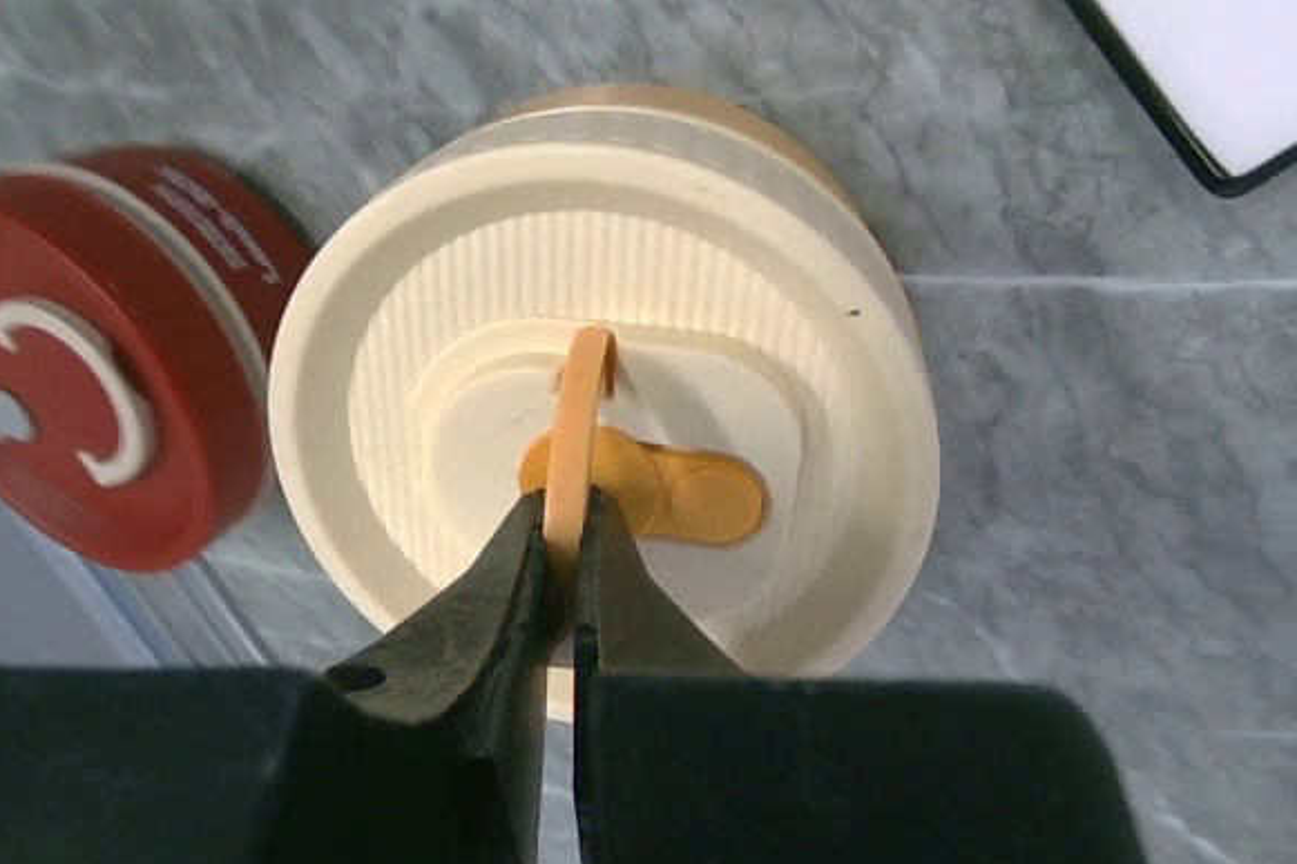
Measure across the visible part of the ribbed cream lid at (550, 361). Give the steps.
Physical span ≈ 10.4 cm
Endpoints: (279, 329), (933, 407)
Span in the image = √((933 - 279)² + (407 - 329)²) = 659 px
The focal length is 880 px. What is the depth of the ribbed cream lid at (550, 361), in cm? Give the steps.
Depth = focal length × physical span / span in the image = 880 × 10.4 / 659 = 13.9 cm
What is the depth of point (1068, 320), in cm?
19.4
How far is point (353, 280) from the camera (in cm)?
14.0
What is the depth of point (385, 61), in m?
0.22
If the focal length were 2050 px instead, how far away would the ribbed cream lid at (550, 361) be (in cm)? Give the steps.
Depth = focal length × physical span / span in the image = 2050 × 10.4 / 659 = 32.4 cm
